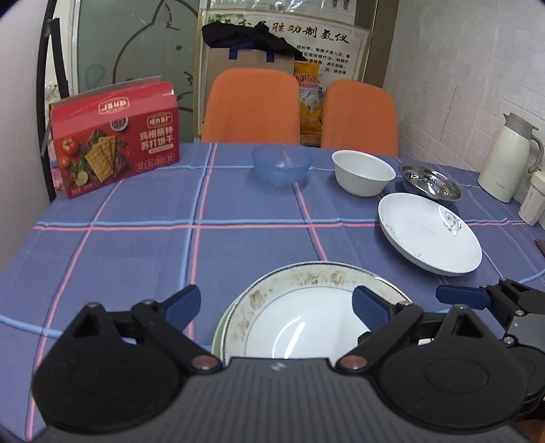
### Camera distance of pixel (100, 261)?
23.7 centimeters

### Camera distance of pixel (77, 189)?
31.9 centimeters

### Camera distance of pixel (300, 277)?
23.1 centimeters

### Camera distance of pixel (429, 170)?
46.0 centimeters

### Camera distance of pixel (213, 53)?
94.7 centimeters

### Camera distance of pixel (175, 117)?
38.8 centimeters

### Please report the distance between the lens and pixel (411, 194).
38.5 centimeters

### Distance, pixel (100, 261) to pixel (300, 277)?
22.7 centimeters

